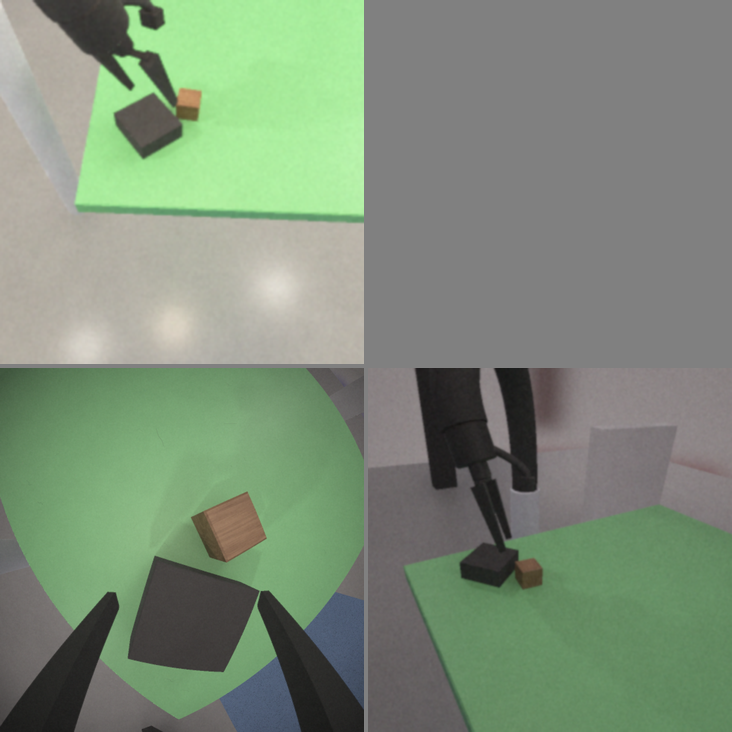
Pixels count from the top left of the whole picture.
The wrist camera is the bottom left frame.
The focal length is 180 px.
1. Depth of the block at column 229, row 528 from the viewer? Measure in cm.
11.7 cm.
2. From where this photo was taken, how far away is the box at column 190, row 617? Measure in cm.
About 11.9 cm from the camera.
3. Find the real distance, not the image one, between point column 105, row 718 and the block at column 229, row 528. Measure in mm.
1881 mm
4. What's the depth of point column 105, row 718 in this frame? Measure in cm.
About 101.1 cm.
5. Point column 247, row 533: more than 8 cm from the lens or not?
yes
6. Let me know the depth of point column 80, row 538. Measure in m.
Roughly 0.134 m from the viewpoint.
